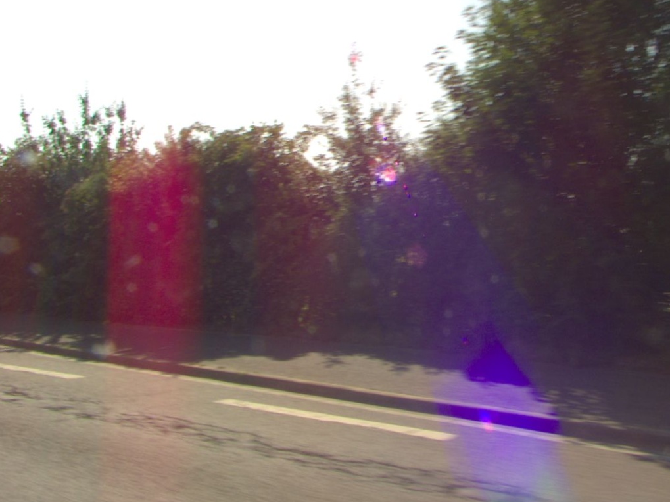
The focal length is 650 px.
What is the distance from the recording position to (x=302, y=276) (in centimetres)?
1265

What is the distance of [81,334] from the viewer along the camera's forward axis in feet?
45.9

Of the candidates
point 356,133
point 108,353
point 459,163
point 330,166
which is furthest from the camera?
point 330,166

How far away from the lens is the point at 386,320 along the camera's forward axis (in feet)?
37.6

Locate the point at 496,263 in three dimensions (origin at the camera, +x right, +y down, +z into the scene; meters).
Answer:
(2.47, 0.19, 9.65)

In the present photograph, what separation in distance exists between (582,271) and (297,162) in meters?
8.12

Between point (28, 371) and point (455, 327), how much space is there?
20.7 ft

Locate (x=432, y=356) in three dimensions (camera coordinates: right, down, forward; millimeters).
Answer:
(1467, 1523, 9559)

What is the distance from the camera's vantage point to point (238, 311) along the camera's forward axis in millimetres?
13940

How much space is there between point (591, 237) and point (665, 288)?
1173mm

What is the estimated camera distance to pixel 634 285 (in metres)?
8.00

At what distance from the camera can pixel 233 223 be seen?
572 inches

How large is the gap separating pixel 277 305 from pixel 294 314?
375 millimetres

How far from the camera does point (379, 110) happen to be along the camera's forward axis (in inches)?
538

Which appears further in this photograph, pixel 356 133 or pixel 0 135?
pixel 0 135

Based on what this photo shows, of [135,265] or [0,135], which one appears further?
[0,135]

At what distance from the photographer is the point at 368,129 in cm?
1292

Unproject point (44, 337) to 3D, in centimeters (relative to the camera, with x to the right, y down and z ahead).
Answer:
(-572, 166, 1387)

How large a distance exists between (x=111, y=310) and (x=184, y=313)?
265cm

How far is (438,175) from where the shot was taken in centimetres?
1028

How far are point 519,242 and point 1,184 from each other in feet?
52.8

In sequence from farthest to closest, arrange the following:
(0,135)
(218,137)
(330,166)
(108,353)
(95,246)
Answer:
(0,135), (95,246), (218,137), (330,166), (108,353)

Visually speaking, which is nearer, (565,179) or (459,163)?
(565,179)
